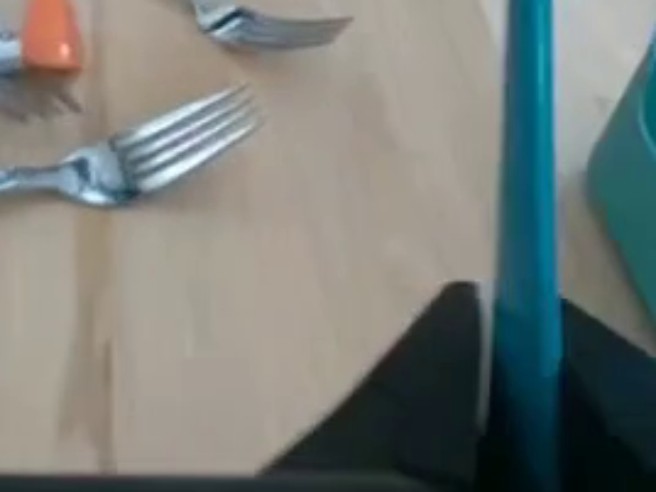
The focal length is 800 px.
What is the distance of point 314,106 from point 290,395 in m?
0.125

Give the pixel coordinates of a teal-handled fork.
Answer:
(527, 1)

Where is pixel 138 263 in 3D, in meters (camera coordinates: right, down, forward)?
(-0.057, 0.005, 0.254)

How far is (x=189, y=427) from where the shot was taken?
230 mm

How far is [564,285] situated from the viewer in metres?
0.306

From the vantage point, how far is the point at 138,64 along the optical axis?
0.992ft

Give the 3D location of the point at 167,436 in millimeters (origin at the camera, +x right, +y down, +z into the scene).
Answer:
(-42, 51, 226)

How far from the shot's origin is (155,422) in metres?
0.228

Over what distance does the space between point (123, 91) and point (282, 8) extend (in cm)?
9.2

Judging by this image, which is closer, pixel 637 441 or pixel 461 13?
pixel 637 441

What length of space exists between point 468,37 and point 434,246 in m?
0.136

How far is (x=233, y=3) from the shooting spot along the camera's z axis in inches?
13.23

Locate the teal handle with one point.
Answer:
[527, 260]

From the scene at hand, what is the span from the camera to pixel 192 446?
0.227m

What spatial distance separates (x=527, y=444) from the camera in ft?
0.262

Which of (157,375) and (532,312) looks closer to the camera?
(532,312)

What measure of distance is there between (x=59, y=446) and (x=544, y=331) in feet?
0.549

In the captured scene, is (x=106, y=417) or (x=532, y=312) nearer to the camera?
(x=532, y=312)

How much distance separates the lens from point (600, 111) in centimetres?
38.1
